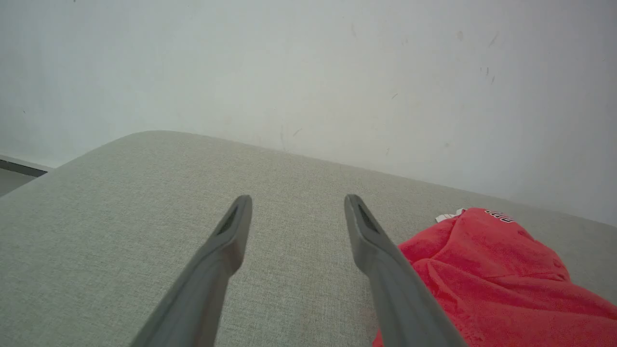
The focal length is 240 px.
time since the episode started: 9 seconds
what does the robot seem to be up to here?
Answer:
probably handling or folding cloth
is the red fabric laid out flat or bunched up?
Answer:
it's bunched up in a loose heap.
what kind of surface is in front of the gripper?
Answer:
a plain greyish tabletop
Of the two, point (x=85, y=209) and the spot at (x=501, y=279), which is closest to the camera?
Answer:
The spot at (x=501, y=279)
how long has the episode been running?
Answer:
it's been running for 9 seconds.
